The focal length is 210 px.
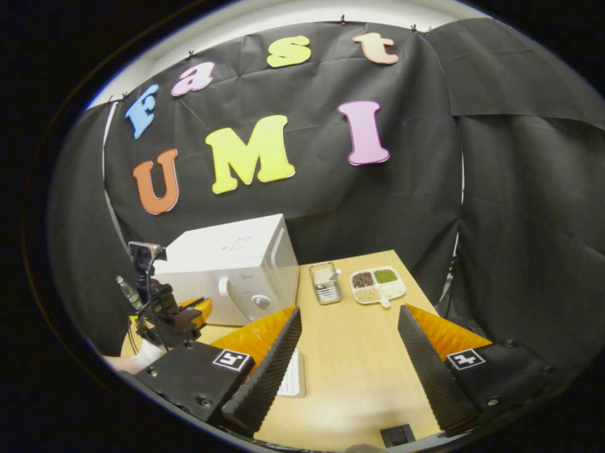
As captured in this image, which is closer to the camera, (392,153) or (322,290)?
(322,290)

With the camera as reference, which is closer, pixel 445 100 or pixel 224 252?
pixel 224 252

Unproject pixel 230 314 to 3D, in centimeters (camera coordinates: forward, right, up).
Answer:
(46.6, -20.3, -25.7)

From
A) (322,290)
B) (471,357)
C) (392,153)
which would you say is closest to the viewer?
(471,357)

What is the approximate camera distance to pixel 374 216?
80.2cm

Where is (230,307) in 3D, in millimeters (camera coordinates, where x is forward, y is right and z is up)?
(451, -192, -226)

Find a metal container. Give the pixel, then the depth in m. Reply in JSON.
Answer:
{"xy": [325, 283], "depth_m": 0.550}

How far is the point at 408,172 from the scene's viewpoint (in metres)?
0.725

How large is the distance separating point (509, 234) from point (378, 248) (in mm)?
591

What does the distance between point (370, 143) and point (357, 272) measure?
55.5cm

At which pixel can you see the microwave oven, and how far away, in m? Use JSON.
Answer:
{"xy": [234, 267], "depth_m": 0.399}

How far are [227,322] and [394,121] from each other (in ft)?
3.253

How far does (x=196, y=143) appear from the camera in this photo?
2.419 ft

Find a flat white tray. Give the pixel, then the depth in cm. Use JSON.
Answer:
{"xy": [292, 377], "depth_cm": 30.9}

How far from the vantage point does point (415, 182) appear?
736 millimetres

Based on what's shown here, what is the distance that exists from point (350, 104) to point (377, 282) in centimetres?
75.2

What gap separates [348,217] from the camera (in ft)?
2.668

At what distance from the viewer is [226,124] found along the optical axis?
0.728 m

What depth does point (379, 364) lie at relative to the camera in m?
0.306

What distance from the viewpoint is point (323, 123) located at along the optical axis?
0.707 m
